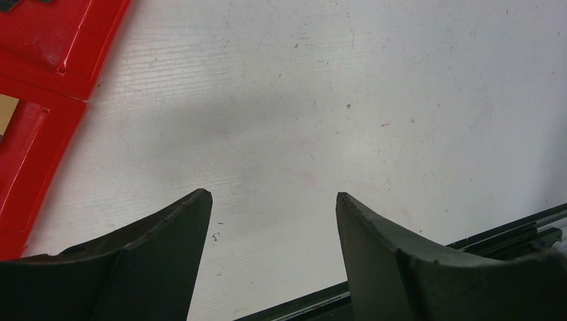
[request] Say which is nearer to the lens: the spot at pixel column 370, row 245 or the spot at pixel column 85, row 259.
A) the spot at pixel column 370, row 245 B) the spot at pixel column 85, row 259
[reply] B)
[request] Which of the spot at pixel column 294, row 145 and the spot at pixel column 471, row 91 is at the front, depth-wise?
A) the spot at pixel column 471, row 91 B) the spot at pixel column 294, row 145
[reply] B)
[request] Give me the depth of the spot at pixel column 466, row 287.
A) 5 cm B) 3 cm C) 8 cm
[reply] A)
